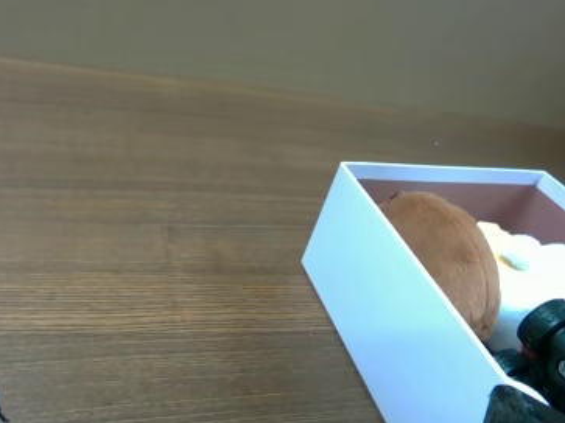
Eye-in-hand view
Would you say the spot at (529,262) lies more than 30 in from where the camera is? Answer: no
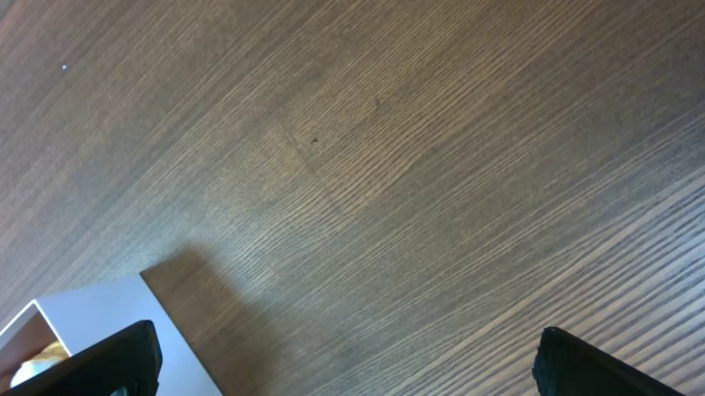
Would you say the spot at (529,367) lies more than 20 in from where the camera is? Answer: no
